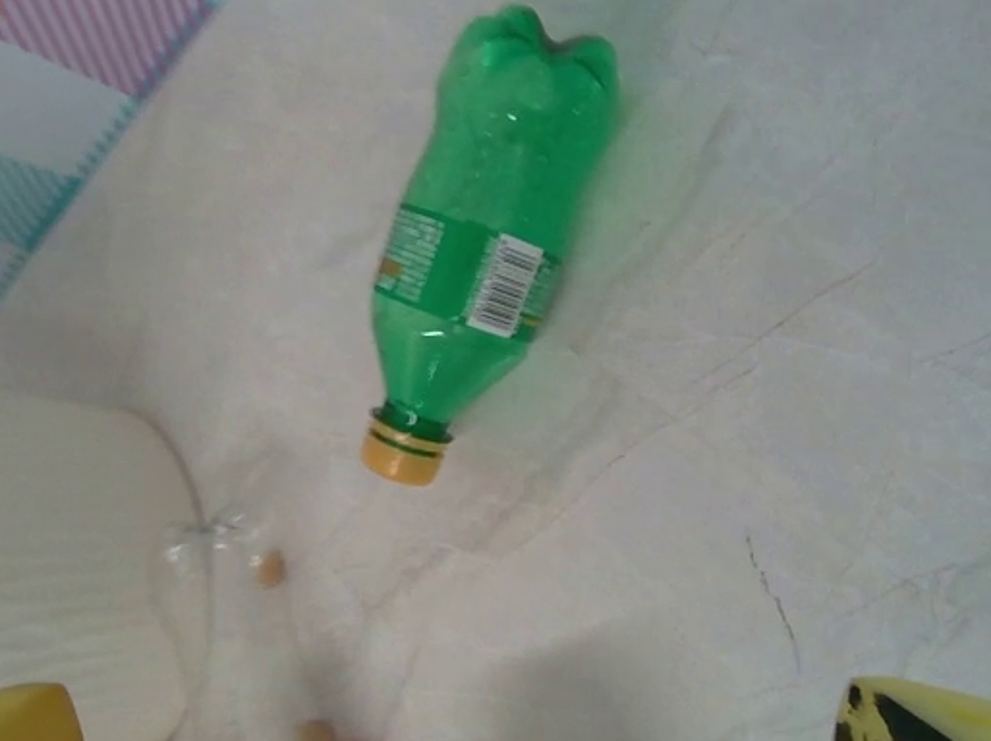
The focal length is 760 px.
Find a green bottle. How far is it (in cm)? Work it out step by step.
Pixel: (480, 238)
Endpoints: (391, 477), (549, 39)
Apparent size = sqrt((549 - 391)^2 + (477 - 39)^2) = 466 px
Physical size: about 15.5 cm
Depth = focal length * physical size / apparent size = 760 * 15.5 / 466 = 25.3 cm
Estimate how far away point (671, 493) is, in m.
0.255
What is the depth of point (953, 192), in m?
0.208
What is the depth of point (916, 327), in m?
0.213
